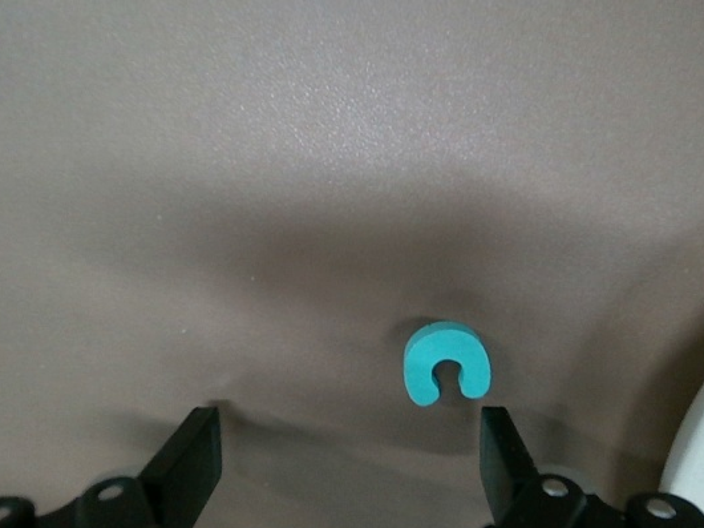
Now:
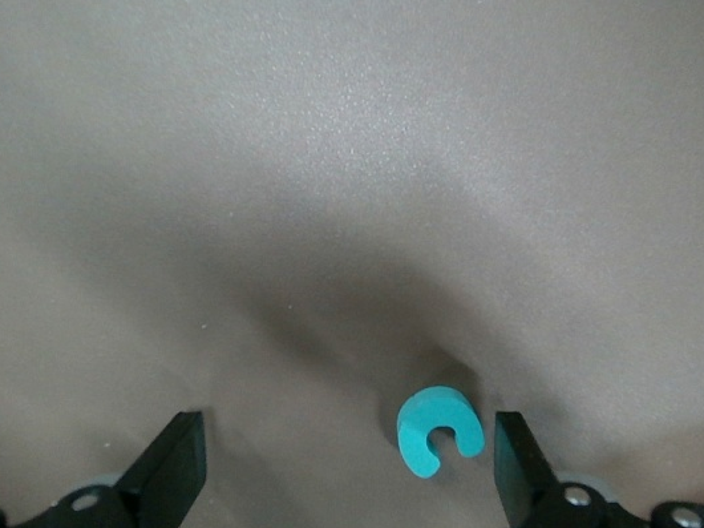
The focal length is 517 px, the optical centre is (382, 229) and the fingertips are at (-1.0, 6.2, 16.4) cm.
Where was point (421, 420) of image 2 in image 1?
[429, 349]
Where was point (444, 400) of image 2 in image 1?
[452, 335]
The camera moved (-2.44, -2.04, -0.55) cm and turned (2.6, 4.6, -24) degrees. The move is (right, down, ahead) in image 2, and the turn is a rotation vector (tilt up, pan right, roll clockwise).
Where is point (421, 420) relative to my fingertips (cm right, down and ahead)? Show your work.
In image 1: (429, 349)
Lens distortion: small
Without the rotation = (429, 349) rotated by (-2.6, -4.6, 24) degrees = (331, 374)
Parallax in x = 331 − 421 = -90 px
Pixels from centre = 331 − 382 = -51 px
Depth = (focal length × move right − pixels from centre × move ahead) / parallax = (517 × (-2.44) − (-51) × (-0.55)) / (-90) = (-1261.48 − 28.05) / (-90) = -1289.53 / (-90) = 14.3 cm
Right of the camera = (x − centre x) × depth / focal length = (421 − 382) × 14.3 / 517 = 1.1 cm
Down from the camera = (y − centre y) × depth / focal length = (420 − 229) × 14.3 / 517 = 5.3 cm
Offset = (right, down, depth) − fingertips = (1.1, 5.3, 14.3) − (-1.0, 6.2, 16.4) = (2.1, -0.9, -2.1) cm
Between the fingers? maybe
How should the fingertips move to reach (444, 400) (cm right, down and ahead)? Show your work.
In image 1: (452, 335)
Lens distortion: small
Without the rotation = (452, 335) rotated by (-2.6, -4.6, 24) degrees = (358, 370)
Parallax in x = 358 − 444 = -86 px
Pixels from centre = 358 − 382 = -24 px
Depth = (focal length × move right − pixels from centre × move ahead) / parallax = (517 × (-2.44) − (-24) × (-0.55)) / (-86) = (-1261.48 − 13.2) / (-86) = -1274.68 / (-86) = 14.8 cm
Right of the camera = (x − centre x) × depth / focal length = (444 − 382) × 14.8 / 517 = 1.8 cm
Down from the camera = (y − centre y) × depth / focal length = (400 − 229) × 14.8 / 517 = 4.9 cm
Offset = (right, down, depth) − fingertips = (1.8, 4.9, 14.8) − (-1.0, 6.2, 16.4) = (2.8, -1.3, -1.6) cm
Between the fingers? maybe
